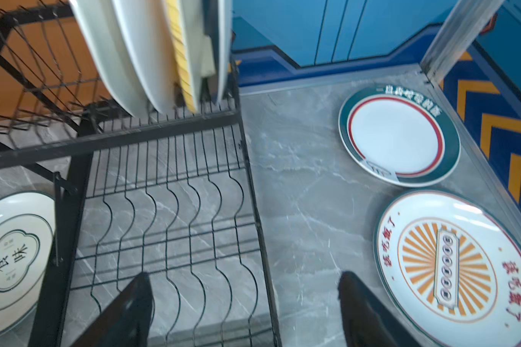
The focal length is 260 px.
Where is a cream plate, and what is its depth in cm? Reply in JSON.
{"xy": [456, 271], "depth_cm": 36.1}
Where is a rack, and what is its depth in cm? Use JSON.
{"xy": [156, 201], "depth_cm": 44.3}
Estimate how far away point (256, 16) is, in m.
0.458
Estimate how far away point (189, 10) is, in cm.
15.8
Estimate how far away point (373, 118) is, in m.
0.494
